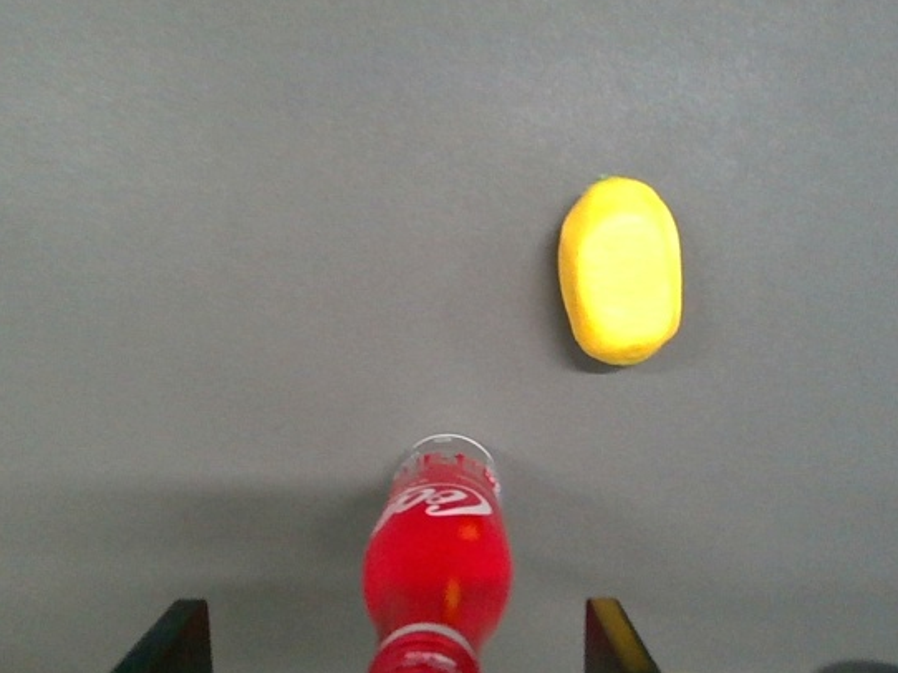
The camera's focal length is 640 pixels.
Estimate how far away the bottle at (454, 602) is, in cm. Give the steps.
Physical size ~ 4.3 cm
Edges: (366, 602), (506, 602)
Size in the image = 506 - 366 = 140 px
Distance from the camera = focal length * physical size / size in the image = 640 * 4.3 / 140 = 19.7 cm
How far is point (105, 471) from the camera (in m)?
0.332
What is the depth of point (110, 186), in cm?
30.8
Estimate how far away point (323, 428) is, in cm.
32.4
